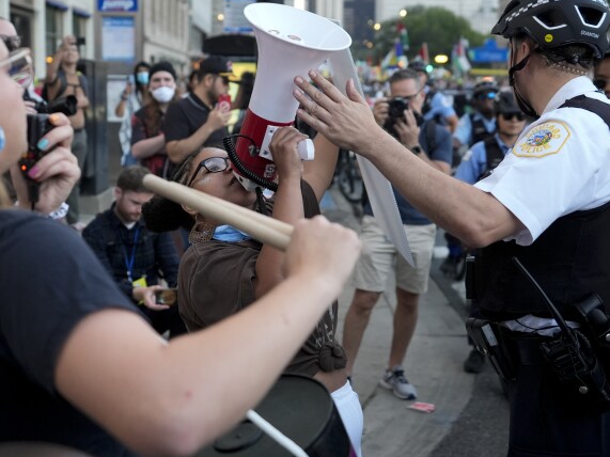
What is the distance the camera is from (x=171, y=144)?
600 centimetres

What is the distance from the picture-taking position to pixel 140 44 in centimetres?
3804

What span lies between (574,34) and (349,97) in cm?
75

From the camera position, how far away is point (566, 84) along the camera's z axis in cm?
257

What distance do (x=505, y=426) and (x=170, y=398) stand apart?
4.01m

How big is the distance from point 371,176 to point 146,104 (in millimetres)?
5879

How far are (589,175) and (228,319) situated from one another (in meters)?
1.44

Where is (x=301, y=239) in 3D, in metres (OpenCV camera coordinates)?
(-0.01, 0.02, 1.33)

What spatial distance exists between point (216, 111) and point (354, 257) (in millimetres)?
4586

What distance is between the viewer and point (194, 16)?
71.9 m

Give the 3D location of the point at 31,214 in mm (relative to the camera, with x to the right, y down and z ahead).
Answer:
(-450, -24, 1331)

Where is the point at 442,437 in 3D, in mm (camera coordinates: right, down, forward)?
(793, 1202, 4676)

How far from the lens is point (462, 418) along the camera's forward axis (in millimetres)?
4940

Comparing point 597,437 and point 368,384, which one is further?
point 368,384

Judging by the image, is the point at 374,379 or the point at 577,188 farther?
the point at 374,379

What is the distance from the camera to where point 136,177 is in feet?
15.9

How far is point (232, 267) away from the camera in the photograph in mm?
2427

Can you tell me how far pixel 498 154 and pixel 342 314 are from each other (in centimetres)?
216

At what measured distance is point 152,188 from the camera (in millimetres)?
1450

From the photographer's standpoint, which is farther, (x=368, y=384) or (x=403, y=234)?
(x=368, y=384)

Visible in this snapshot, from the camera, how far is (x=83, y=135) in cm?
743

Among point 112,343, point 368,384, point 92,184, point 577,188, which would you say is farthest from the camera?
point 92,184

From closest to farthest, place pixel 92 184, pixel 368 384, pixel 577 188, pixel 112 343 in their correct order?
pixel 112 343
pixel 577 188
pixel 368 384
pixel 92 184
